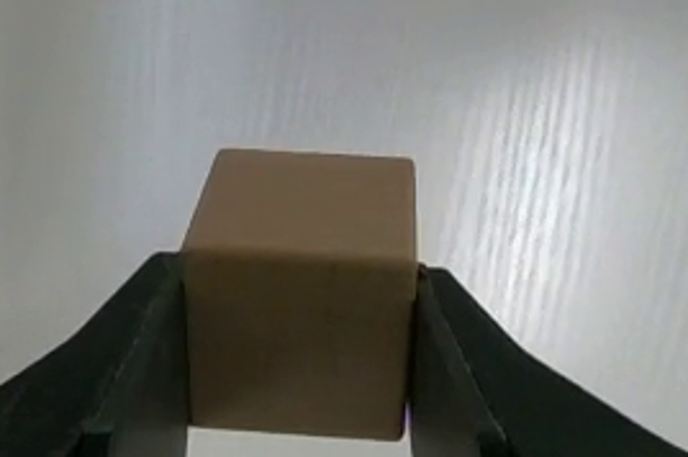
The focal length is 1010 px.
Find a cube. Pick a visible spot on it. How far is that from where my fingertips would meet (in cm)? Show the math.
Where the fingertips would meet: pixel (292, 295), depth ≈ 14.9 cm
Cube: pixel (301, 245), depth ≈ 13.0 cm
Ahead = object depth - fingertip depth = 13.0 - 14.9 = -1.9 cm
Right of the fingertips ≈ 0.2 cm
Down from the fingertips ≈ -0.9 cm
Total distance = √(ahead² + right² + down²) = √((-1.9)² + 0.2² + (-0.9)²) = 2.1 cm
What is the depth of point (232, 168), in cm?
15.1
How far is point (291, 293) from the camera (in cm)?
12.9
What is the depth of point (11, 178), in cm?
36.4
